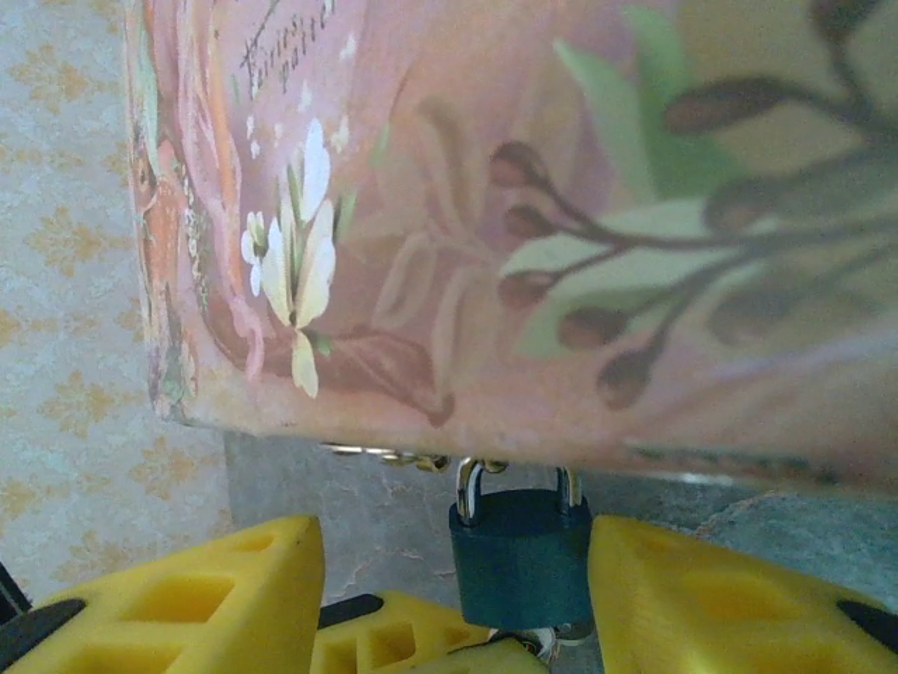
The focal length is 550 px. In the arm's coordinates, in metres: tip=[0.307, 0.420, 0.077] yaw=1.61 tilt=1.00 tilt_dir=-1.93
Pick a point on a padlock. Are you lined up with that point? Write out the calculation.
Padlock: at (519, 539)
Where the gripper would land, going straight down: (489, 527)
Error right in the picture ~ 0.005 m
Error up in the picture ~ -0.001 m
Picture right, in the arm's axes = (cos(yaw), sin(yaw)) = (cos(1.61), sin(1.61)) = (-0.039, 0.999)
Picture up, in the arm's axes = (-sin(yaw), cos(yaw)) = (-0.999, -0.039)
Move = error right * picture right + error up * picture up = 0.005 * (-0.039, 0.999) + (-0.001) * (-0.999, -0.039) = (0.001, 0.005) m
Goal = tip + move = (0.307, 0.420) + (0.001, 0.005) = (0.308, 0.425) m
Distance to move = sqrt(0.001**2 + 0.005**2) = 0.005 m
Lined up (within 0.02 m)? 0.005 < 0.02, so yes
